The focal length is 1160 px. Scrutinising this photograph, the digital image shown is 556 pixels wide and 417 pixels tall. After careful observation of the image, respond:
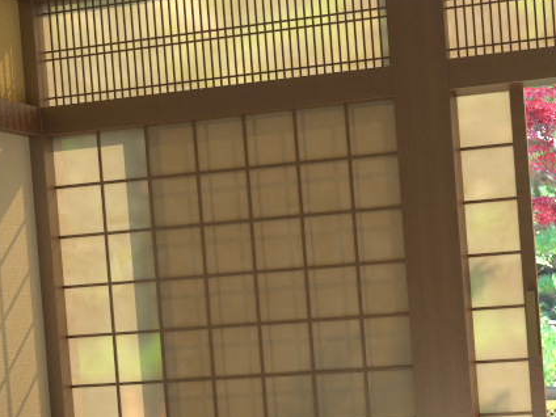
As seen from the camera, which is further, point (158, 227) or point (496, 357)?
point (158, 227)

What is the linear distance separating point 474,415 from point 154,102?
7.00 feet

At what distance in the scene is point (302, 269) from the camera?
5534 millimetres

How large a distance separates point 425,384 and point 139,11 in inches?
90.6

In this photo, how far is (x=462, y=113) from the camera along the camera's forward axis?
214 inches

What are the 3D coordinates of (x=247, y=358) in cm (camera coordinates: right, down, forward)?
(-15, 72, 561)

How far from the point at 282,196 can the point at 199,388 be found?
1026 mm

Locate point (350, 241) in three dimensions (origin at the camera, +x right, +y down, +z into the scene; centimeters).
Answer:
(34, 16, 547)

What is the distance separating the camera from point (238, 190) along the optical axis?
5.66 metres

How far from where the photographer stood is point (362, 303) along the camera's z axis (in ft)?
17.8

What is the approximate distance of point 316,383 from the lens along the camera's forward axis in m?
5.49

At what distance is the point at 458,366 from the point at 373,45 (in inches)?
60.7

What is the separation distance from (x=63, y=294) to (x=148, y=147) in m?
0.86

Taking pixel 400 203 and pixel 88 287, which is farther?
pixel 88 287

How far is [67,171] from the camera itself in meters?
5.96

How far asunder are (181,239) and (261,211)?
0.43m

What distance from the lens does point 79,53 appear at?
235 inches

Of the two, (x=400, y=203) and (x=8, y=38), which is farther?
(x=8, y=38)

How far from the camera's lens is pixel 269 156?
18.4 ft

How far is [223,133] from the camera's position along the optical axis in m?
5.70

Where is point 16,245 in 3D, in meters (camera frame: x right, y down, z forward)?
(-1.25, 0.19, 5.71)
